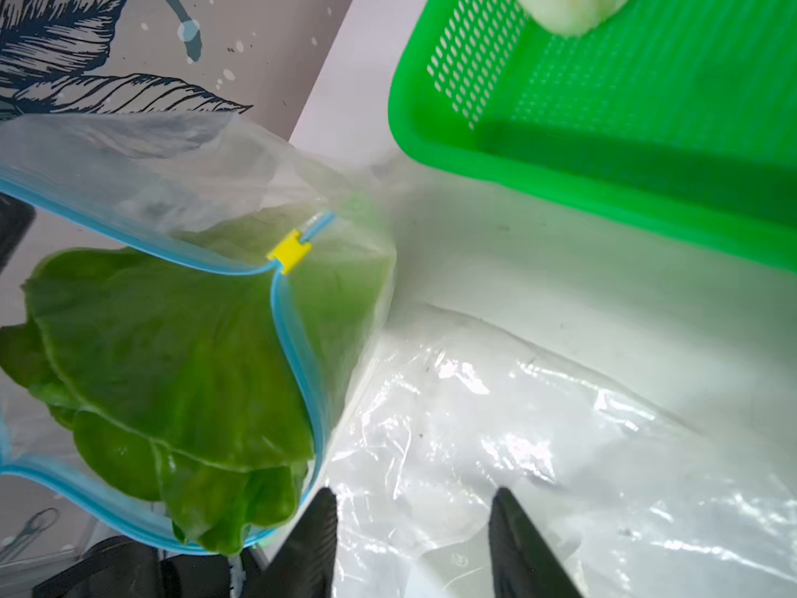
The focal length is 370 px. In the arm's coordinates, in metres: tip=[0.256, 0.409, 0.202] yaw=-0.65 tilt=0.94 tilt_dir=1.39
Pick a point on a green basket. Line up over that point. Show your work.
Green basket: at (728, 122)
Going straight down, the gripper lands at: (558, 464)
Offset right in the picture ~ 0.132 m
Offset up in the picture ~ 0.200 m
Picture right, in the arm's axes = (cos(yaw), sin(yaw)) = (cos(-0.65), sin(-0.65)) = (0.796, -0.605)
Picture up, in the arm's axes = (-sin(yaw), cos(yaw)) = (0.605, 0.796)
Move = offset right * picture right + offset up * picture up = 0.132 * (0.796, -0.605) + 0.200 * (0.605, 0.796) = (0.226, 0.079) m
Goal = tip + move = (0.256, 0.409) + (0.226, 0.079) = (0.482, 0.488) m
Distance to move = sqrt(0.226**2 + 0.079**2) = 0.239 m
Lined up before the move (within 0.02 m)? 0.239 >= 0.02, so no
